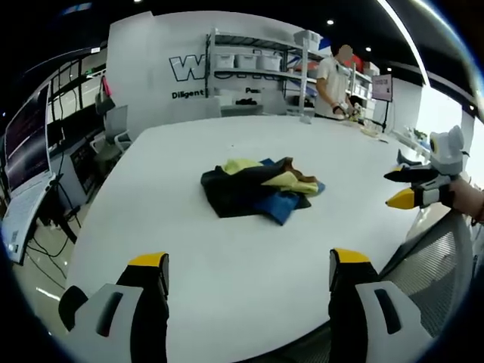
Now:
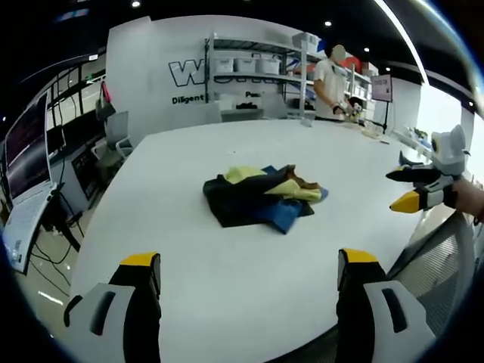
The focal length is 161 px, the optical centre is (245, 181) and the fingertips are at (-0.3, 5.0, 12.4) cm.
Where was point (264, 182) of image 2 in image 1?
[261, 174]
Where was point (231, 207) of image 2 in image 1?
[228, 198]
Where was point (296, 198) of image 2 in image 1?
[292, 190]
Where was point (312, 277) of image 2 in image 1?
[309, 269]
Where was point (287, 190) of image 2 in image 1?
[284, 182]
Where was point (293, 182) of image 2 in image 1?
[291, 175]
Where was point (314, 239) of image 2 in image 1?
[311, 231]
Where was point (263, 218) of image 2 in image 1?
[260, 209]
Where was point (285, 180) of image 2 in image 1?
[282, 172]
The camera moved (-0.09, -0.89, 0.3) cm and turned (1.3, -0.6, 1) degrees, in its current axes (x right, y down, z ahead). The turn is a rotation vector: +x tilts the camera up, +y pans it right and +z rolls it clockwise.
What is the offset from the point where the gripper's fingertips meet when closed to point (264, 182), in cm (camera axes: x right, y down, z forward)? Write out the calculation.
Match in image 1: (261, 174)
Lens distortion: small
With the camera's turn undone = (261, 174) rotated by (-1.3, 0.6, -1) degrees = (263, 177)
Disparity in y = 177 - 182 = -5 px, too small to triangulate
Depth by eye ~ 30.4 cm
Right of the camera = (x - centre x) * depth / focal length = (264 - 245) * 30.4 / 161 = 3.6 cm
Down from the camera = (y - centre y) * depth / focal length = (182 - 181) * 30.4 / 161 = 0.2 cm
From the fingertips = (right, down, depth) - fingertips = (3.6, 0.2, 30.4) - (-0.3, 5.0, 12.4) = (3.9, -4.8, 18.0) cm
Between the fingers? no
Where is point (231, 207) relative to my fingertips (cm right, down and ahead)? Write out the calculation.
Match in image 1: (228, 198)
Lens distortion: small
With the camera's turn undone = (228, 198) rotated by (-1.3, 0.6, -1) degrees = (230, 202)
Disparity in y = 202 - 207 = -5 px, too small to triangulate
Depth by eye ~ 30.2 cm
Right of the camera ~ -2.8 cm
Down from the camera ~ 4.9 cm
From the fingertips = (right, down, depth) - fingertips = (-2.8, 4.9, 30.2) - (-0.3, 5.0, 12.4) = (-2.5, -0.1, 17.8) cm
Between the fingers? no
